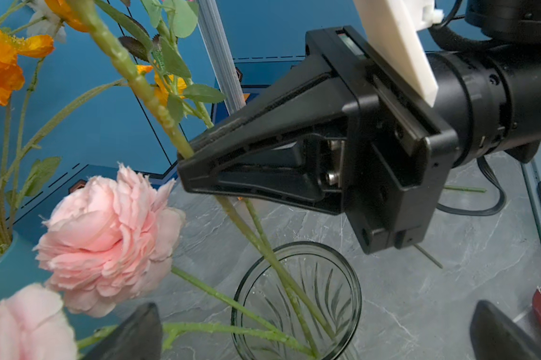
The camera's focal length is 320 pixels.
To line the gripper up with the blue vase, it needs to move 12.0 inches to the left.
